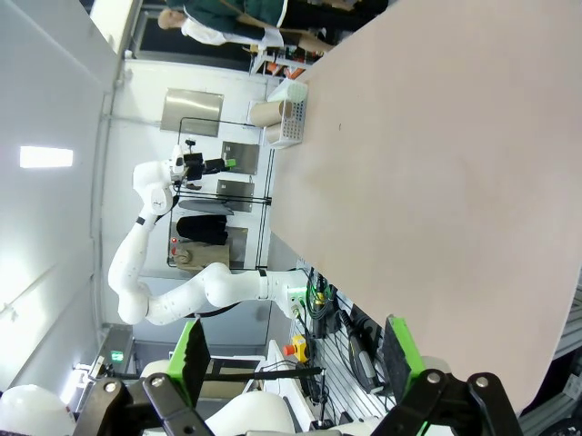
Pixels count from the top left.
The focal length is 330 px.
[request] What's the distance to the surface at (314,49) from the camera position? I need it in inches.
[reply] 98.7 inches
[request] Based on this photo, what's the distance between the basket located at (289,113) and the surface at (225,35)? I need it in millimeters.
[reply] 1618 millimeters
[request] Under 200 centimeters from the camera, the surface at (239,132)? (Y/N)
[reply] N
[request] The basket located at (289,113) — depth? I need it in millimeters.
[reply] 980 millimeters
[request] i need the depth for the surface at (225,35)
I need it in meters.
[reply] 2.099 meters
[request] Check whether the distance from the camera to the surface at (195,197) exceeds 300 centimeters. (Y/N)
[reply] Y
